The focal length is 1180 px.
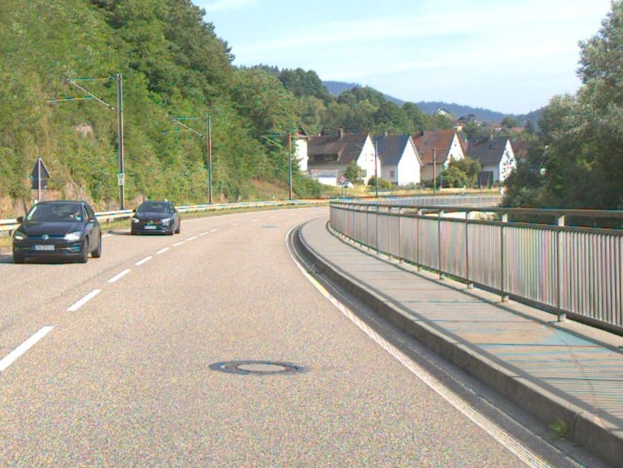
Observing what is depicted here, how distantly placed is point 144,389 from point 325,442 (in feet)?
7.70

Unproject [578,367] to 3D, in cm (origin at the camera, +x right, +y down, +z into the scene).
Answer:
(221, 105, 1011)

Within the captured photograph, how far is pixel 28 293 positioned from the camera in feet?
62.3

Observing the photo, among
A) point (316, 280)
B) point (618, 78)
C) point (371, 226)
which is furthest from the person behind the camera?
point (618, 78)

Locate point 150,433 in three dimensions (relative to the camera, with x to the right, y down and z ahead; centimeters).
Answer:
(-108, 126, 783)

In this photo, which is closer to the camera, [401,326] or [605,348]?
[605,348]

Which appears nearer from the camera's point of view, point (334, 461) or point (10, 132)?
point (334, 461)

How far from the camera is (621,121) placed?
207 ft

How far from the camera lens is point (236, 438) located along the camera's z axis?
7764 millimetres

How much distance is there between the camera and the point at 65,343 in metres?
12.4

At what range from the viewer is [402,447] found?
7.60m

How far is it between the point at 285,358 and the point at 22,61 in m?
62.2

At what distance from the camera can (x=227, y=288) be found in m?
20.7

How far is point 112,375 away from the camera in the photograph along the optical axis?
10.3 meters

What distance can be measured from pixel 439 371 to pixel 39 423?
14.0ft

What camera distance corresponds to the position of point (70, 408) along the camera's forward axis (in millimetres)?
8618

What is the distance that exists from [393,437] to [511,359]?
308 centimetres

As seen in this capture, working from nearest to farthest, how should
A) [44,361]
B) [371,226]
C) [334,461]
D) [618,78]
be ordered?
1. [334,461]
2. [44,361]
3. [371,226]
4. [618,78]

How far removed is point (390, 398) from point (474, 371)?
1.82 meters

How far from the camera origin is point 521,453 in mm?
7516

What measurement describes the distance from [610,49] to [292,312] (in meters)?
53.3

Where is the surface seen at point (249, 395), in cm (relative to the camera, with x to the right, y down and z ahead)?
(-50, 123, 953)

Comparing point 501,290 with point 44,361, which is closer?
point 44,361
